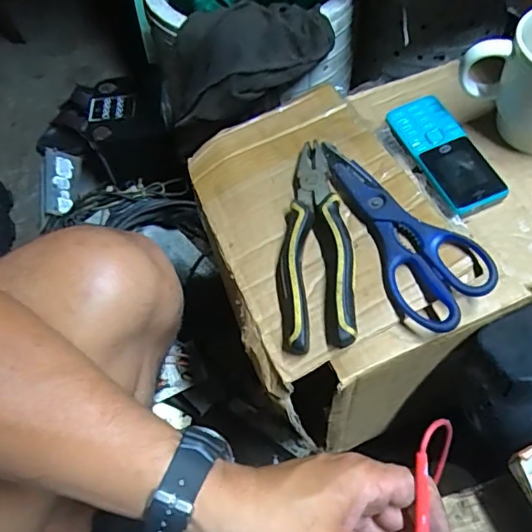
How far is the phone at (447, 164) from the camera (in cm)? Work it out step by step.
Edges: (404, 103), (486, 208)
True size across the line of sight ≈ 11.8 cm
Size in the image = √((486 - 404)² + (208 - 103)²) = 133 px
Focal length ≈ 530 px
Distance from the camera = focal length × true size / size in the image = 530 × 11.8 / 133 = 47.0 cm
